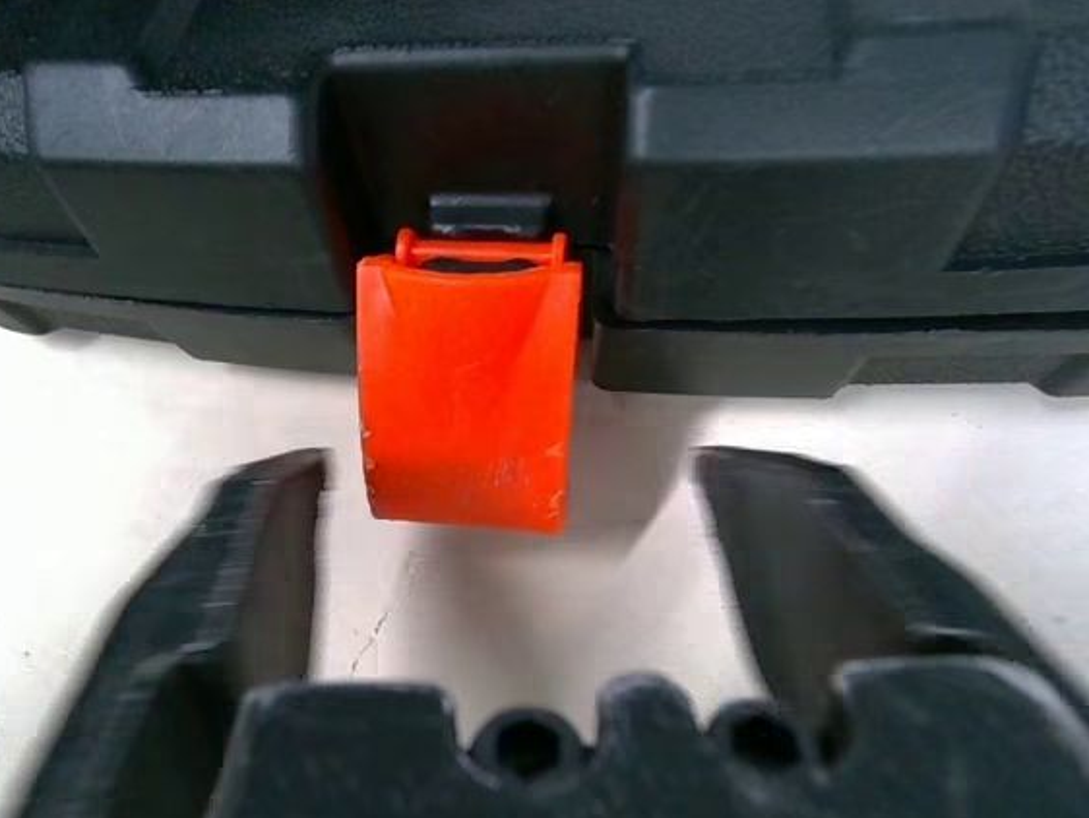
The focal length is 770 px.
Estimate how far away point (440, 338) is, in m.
0.086
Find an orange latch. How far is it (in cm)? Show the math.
Position in the image: (467, 390)
Opposite edges: (456, 524), (473, 210)
Size in the image = √((473 − 456)² + (524 − 210)²) = 314 px
Real size ≈ 3.8 cm
Distance = focal length × real size ÷ size in the image = 770 × 3.8 ÷ 314 = 9.3 cm
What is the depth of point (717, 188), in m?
0.078
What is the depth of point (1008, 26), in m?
0.071
